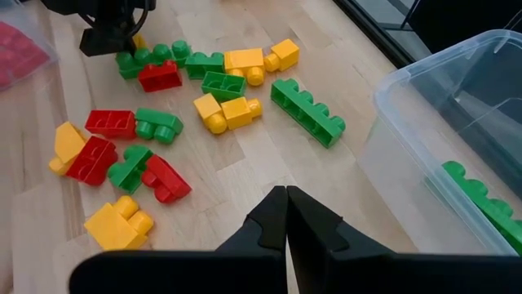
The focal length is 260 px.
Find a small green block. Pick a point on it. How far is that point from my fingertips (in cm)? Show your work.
Where the fingertips would meet: pixel (287, 193), depth ≈ 10.9 cm
Small green block: pixel (126, 171), depth ≈ 35.0 cm
Ahead = object depth - fingertip depth = 35.0 - 10.9 = 24.1 cm
Right of the fingertips ≈ -19.2 cm
Down from the fingertips ≈ 1.2 cm
Distance = sqrt(ahead^2 + right^2 + down^2) = sqrt(24.1^2 + (-19.2)^2 + 1.2^2) = 30.8 cm
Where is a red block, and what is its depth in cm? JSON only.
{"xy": [161, 179], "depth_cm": 34.5}
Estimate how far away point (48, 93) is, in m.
0.455
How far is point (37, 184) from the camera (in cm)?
37.9
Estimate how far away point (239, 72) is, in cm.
42.3
